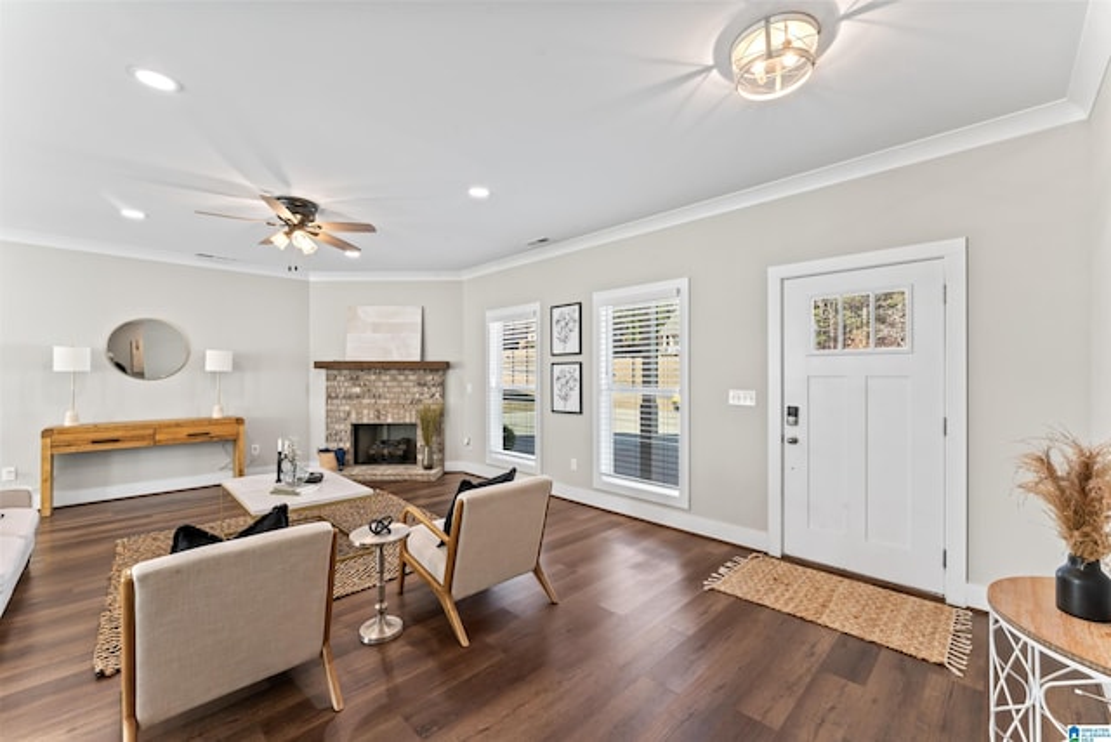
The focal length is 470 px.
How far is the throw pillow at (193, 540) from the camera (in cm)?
185.8
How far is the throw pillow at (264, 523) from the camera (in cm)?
204.3
